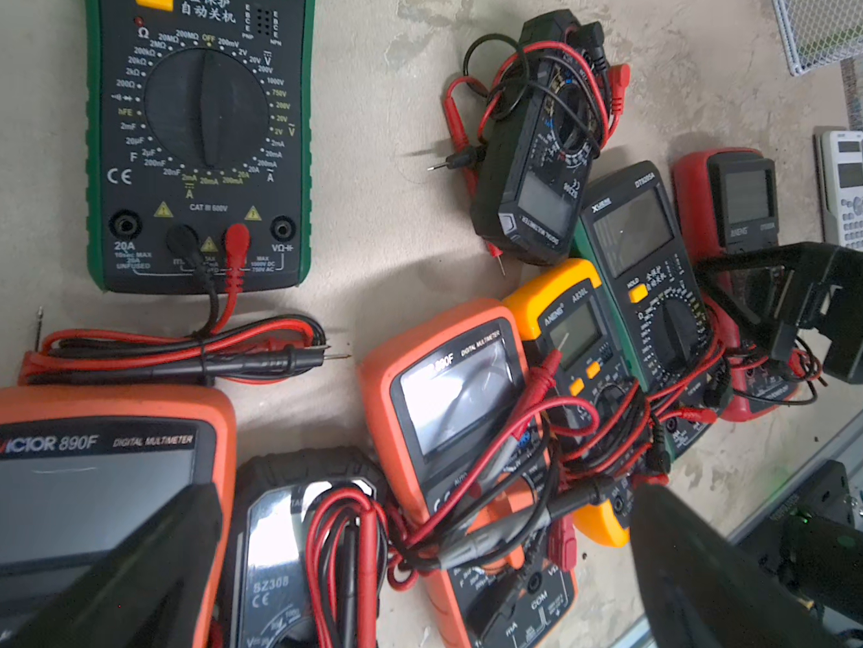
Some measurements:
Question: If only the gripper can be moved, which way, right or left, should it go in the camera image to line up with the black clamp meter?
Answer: left

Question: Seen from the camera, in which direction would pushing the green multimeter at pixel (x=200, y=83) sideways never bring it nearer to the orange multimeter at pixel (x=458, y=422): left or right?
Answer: left

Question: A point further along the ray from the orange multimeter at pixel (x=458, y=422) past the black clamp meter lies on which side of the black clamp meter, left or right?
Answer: left

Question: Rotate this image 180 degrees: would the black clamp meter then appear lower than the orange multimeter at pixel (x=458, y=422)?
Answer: no

